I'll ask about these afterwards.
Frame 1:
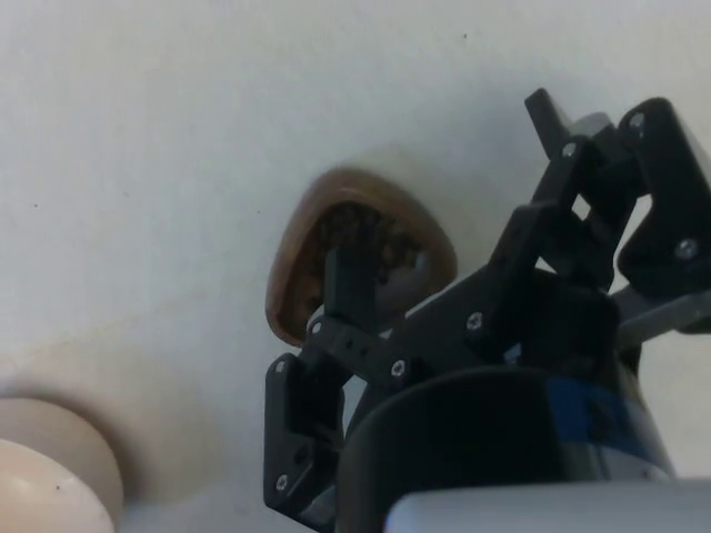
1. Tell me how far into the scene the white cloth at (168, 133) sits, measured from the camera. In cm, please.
29.3
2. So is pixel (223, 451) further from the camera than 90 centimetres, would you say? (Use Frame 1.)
no
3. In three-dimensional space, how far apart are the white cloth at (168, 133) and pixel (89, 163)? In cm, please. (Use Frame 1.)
4.0
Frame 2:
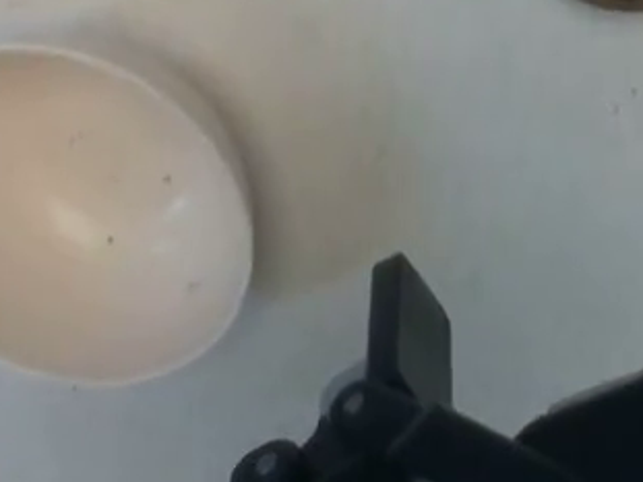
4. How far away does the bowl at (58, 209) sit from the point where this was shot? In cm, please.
46.5
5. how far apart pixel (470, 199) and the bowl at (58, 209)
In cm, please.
14.6
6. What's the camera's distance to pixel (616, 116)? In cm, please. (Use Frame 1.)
27.5
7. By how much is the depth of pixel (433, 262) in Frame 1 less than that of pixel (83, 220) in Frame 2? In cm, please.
17.1
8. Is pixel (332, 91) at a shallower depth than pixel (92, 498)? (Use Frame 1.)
yes
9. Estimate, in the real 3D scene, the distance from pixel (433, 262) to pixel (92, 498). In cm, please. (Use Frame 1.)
20.0
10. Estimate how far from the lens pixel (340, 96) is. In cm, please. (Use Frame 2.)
43.1
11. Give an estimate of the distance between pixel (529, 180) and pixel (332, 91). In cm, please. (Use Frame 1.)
9.2
